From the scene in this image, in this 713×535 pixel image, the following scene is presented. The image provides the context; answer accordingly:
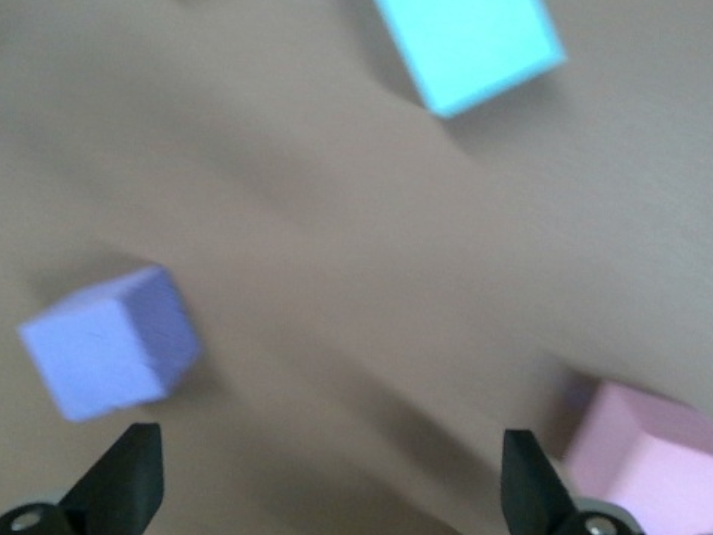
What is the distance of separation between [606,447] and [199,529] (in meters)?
0.27

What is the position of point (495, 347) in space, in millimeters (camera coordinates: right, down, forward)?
(84, 48, 348)

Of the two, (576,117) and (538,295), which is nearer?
(576,117)

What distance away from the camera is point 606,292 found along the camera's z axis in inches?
13.07

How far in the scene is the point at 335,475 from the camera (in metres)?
0.39

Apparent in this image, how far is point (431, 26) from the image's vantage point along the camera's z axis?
0.24m

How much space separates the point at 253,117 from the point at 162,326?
0.13m

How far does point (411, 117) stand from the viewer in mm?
313

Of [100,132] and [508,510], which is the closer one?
[508,510]

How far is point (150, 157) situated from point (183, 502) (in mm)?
234

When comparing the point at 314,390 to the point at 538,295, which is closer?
the point at 538,295

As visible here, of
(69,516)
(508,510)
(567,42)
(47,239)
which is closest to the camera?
(69,516)

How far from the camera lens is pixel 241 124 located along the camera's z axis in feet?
1.06

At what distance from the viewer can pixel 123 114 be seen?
32.8 cm

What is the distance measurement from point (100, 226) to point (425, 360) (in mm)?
212

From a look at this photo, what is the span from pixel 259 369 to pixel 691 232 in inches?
10.48

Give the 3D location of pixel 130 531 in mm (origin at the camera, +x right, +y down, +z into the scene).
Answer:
(-52, 60, 136)

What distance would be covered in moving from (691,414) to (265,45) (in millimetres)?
322

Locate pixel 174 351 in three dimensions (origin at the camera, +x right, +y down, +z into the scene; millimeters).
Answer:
(-105, 48, 337)

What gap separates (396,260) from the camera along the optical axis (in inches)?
13.31

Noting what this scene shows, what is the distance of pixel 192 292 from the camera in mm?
356

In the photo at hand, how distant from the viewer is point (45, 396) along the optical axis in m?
0.39

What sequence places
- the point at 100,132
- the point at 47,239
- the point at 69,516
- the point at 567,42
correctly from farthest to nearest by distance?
the point at 47,239, the point at 100,132, the point at 567,42, the point at 69,516
